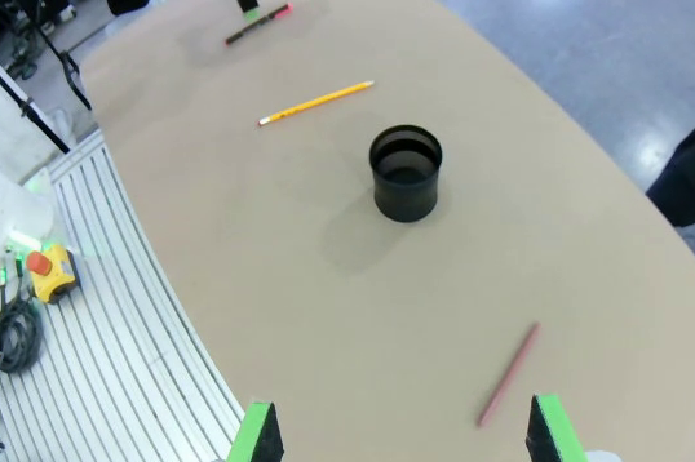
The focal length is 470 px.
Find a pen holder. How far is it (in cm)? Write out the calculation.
Location: (406, 155)
Edges: (405, 125), (405, 221)
Span in pixels = 221 - 125 = 96 px
Physical span ≈ 11.8 cm
Distance from the camera = focal length × physical span / span in pixels = 470 × 11.8 / 96 = 57.8 cm
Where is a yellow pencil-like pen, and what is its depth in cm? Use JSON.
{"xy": [366, 84], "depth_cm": 66.0}
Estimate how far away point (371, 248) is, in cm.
58.5
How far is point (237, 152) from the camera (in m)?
0.63
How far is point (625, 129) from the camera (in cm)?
175.8
